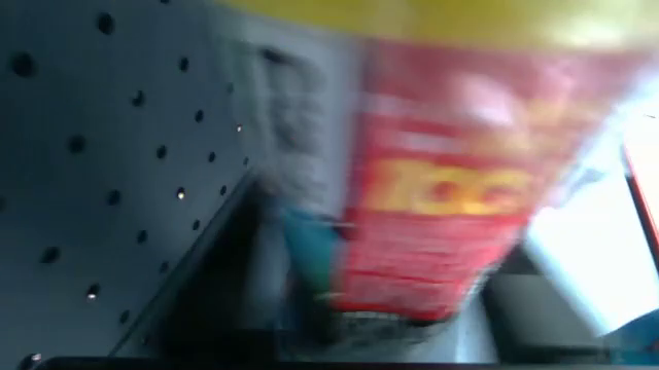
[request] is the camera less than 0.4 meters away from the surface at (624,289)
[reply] Yes.
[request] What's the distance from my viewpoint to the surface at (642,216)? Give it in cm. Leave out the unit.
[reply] 27.6
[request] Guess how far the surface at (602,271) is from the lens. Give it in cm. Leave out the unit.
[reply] 23.8
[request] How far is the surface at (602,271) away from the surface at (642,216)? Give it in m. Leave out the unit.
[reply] 0.081
